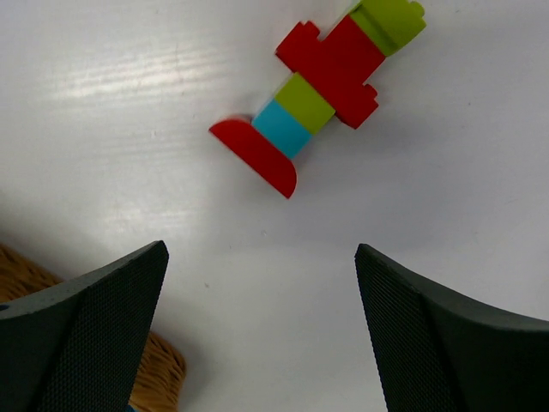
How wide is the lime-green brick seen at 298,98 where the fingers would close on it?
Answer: 1.9 cm.
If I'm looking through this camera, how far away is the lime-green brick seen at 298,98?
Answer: 18.5 cm.
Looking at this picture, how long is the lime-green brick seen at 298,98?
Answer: 3.1 cm.
